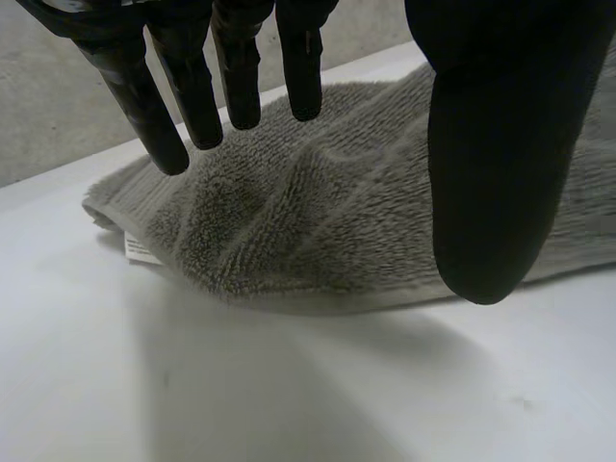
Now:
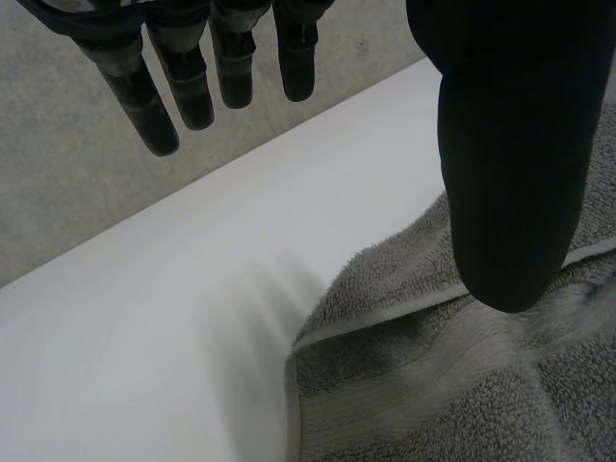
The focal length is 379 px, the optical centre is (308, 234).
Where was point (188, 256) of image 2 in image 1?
[10, 251]
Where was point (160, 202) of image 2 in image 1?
[5, 188]
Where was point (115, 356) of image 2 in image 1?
out of view
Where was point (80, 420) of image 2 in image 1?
out of view
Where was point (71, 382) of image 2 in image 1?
out of view
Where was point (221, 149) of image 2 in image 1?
[98, 133]
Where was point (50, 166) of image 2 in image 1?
out of view
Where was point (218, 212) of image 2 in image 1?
[72, 200]
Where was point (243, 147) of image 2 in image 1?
[126, 134]
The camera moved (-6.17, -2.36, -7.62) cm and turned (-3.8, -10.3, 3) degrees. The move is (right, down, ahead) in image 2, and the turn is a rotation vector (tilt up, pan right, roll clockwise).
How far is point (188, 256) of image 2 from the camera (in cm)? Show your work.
Match in image 1: (10, 251)
Lens distortion: small
Without the rotation = (10, 251) rotated by (3.8, 10.3, -3) degrees = (108, 237)
Parallax in x = 108 - 188 = -80 px
Pixels from centre = 108 - 308 = -200 px
Depth = (focal length * move right - pixels from centre * move ahead) / parallax = (379 * (-6.17) - (-200) * (-7.62)) / (-80) = (-2338.43 - 1524) / (-80) = -3862.43 / (-80) = 48.3 cm
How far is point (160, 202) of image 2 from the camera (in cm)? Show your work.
Match in image 1: (5, 188)
Lens distortion: small
Without the rotation = (5, 188) rotated by (3.8, 10.3, -3) degrees = (99, 182)
Parallax in x = 99 - 160 = -61 px
Pixels from centre = 99 - 308 = -209 px
Depth = (focal length * move right - pixels from centre * move ahead) / parallax = (379 * (-6.17) - (-209) * (-7.62)) / (-61) = (-2338.43 - 1592.58) / (-61) = -3931.01 / (-61) = 64.4 cm
